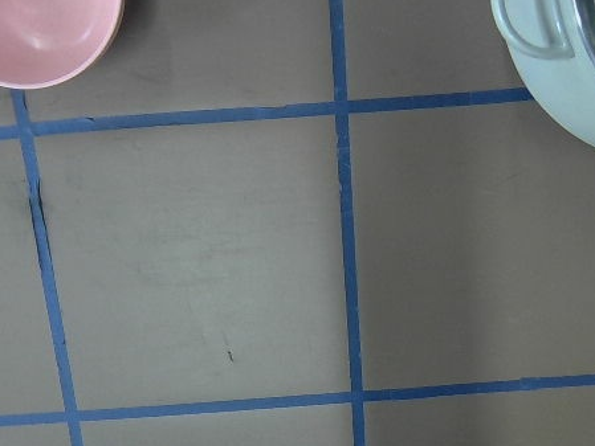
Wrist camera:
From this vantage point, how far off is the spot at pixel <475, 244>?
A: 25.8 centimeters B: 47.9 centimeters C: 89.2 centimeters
B
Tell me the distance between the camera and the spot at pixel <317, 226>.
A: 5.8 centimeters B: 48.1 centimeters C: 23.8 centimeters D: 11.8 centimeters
B
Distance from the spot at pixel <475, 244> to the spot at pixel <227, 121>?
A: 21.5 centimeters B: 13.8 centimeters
A
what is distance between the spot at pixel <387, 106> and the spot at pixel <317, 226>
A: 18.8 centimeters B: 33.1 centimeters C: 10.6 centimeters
C
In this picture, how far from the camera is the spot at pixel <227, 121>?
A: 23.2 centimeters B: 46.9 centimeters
B
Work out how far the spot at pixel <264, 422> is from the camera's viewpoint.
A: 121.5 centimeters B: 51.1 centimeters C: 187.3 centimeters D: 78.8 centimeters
B
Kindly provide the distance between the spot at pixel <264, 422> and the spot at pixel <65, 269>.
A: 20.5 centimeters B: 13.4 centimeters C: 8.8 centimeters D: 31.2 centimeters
A
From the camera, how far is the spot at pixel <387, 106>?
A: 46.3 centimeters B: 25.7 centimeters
A
